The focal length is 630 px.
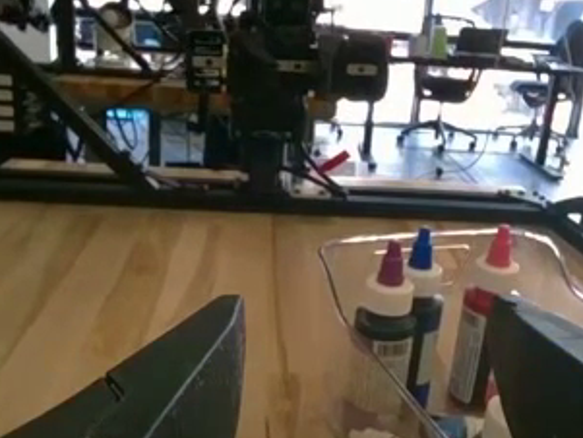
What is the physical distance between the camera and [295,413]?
0.396m

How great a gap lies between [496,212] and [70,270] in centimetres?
50.9

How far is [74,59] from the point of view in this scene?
188.1 cm

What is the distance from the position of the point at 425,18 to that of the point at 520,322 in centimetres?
428.4

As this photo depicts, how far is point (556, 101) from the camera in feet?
13.419

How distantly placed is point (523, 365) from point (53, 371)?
39.3 centimetres

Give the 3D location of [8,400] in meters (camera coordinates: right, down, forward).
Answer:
(-0.173, 0.111, 0.394)

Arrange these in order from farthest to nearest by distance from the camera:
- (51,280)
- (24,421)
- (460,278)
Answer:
1. (51,280)
2. (460,278)
3. (24,421)

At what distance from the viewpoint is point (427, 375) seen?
388 mm

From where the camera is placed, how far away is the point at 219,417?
8.6 cm

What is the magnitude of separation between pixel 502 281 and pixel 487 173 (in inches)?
141.14

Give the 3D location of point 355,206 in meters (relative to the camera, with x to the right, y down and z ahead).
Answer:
(0.079, -0.015, 0.772)

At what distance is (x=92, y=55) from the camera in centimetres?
208.2

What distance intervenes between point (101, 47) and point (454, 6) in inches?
110.25

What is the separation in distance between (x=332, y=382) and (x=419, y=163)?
3507 mm

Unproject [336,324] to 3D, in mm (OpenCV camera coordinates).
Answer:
(37, 85, 509)

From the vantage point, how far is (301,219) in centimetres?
74.6

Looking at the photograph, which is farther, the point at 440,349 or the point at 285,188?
the point at 285,188

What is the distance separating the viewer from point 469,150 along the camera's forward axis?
14.103 ft

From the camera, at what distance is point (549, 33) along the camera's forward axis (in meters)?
4.191

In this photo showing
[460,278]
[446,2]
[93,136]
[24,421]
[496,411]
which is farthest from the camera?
[446,2]

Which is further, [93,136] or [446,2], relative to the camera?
[446,2]

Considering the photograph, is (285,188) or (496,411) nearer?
(496,411)
